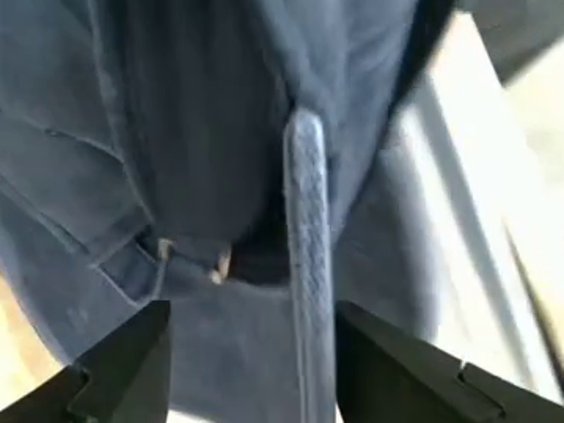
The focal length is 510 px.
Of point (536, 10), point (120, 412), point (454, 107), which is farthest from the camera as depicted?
point (536, 10)

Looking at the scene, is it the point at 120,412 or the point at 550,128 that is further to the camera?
the point at 550,128

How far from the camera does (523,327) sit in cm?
27.5

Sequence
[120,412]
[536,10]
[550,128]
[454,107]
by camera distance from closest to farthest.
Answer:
[120,412] → [454,107] → [536,10] → [550,128]

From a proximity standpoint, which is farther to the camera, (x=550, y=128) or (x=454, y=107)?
(x=550, y=128)

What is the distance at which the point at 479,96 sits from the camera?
0.268 m

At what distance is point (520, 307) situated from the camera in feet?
0.903

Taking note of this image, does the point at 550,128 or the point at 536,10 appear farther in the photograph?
the point at 550,128

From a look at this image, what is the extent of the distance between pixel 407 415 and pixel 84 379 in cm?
4.6

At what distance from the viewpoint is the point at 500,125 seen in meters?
0.271

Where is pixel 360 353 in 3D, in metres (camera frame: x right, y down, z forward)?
(0.013, 0.024, 0.089)

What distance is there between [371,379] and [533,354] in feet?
0.736

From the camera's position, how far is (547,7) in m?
0.603

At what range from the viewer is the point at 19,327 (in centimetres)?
30.1

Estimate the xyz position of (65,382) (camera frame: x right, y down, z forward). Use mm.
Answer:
(-29, 23, 63)

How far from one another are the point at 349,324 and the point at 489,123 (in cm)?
20.7

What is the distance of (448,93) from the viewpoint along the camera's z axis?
269 mm

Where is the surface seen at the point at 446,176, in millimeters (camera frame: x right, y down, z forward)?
(82, -17, 274)

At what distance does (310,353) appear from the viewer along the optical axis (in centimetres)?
8.6

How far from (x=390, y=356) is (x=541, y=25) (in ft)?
2.057

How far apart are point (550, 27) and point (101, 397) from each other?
664mm

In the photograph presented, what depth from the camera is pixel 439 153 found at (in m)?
0.273
